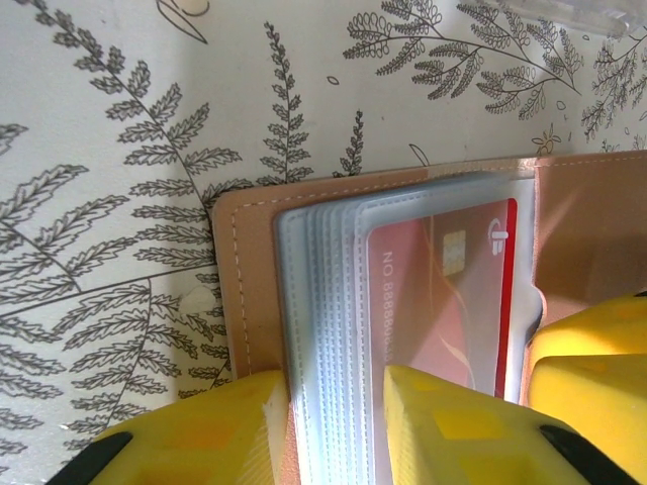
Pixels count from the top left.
Which is nearer to the camera, would you say: the point at x=92, y=193 or the point at x=318, y=332?

the point at x=92, y=193

Between the point at x=310, y=64 and the point at x=92, y=193, what's the distance?

5.2 centimetres

Can you tell how far the point at x=310, y=64 is from the camera?

8.6 centimetres

depth of the point at x=241, y=274

8.3 centimetres

how far apart the point at x=159, y=30 and the point at x=242, y=28

1.6 centimetres

Distance between the point at x=225, y=354 and the point at x=318, y=332 please

2.1 centimetres

Range to the point at x=242, y=28?

7.7 centimetres

